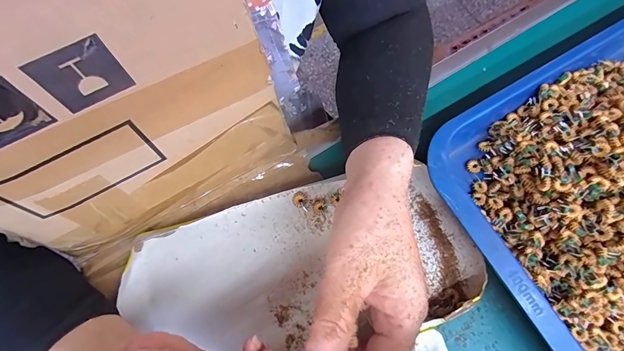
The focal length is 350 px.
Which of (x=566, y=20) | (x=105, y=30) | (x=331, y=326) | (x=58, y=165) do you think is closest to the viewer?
(x=105, y=30)

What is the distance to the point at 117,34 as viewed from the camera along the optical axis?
0.173 meters

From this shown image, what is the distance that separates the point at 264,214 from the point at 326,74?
0.233 metres

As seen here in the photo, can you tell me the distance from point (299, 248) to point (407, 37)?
0.677 ft

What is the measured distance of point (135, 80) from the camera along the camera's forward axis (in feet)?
0.648

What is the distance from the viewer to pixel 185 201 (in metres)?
0.312

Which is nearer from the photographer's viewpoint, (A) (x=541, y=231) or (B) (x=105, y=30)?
(B) (x=105, y=30)

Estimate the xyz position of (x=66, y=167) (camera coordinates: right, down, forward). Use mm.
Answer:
(-153, -5, 219)

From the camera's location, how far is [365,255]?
0.200 m

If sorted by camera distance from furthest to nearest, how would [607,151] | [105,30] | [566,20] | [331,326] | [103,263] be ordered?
[566,20] → [103,263] → [607,151] → [331,326] → [105,30]

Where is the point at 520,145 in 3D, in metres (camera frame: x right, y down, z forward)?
(0.186, -0.027, 0.310)

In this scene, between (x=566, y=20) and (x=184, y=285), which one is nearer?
(x=184, y=285)

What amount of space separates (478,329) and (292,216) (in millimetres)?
189

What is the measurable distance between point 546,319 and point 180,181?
12.08 inches

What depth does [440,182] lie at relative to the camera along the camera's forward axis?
297 mm

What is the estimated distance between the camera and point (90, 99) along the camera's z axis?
0.193 m

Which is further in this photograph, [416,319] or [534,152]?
[534,152]

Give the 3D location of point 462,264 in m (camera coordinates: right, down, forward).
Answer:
(0.135, 0.080, 0.311)

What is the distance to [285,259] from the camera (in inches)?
12.14

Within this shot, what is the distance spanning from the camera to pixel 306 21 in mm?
281

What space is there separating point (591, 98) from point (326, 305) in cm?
32.1

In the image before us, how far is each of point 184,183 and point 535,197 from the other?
11.66 inches

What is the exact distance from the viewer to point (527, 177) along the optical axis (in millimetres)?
302
